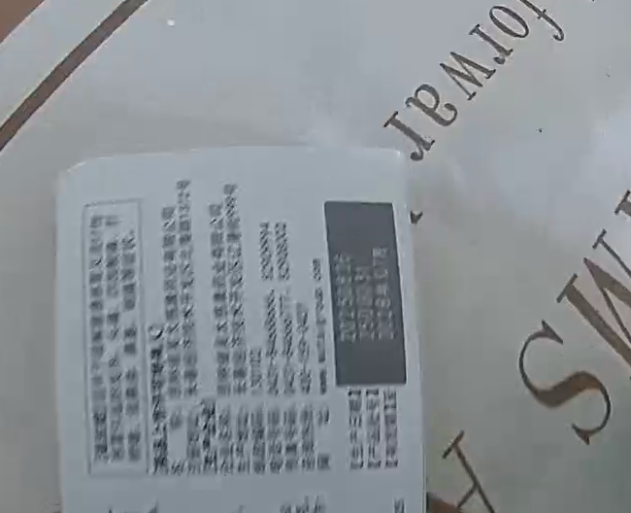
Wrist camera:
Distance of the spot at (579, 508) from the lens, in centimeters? 13.7
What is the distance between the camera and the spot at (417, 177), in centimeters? 15.0
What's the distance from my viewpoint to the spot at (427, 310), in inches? 5.7
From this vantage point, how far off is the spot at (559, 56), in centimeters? 16.4
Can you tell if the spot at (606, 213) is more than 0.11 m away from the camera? yes
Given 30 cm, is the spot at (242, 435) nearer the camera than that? yes
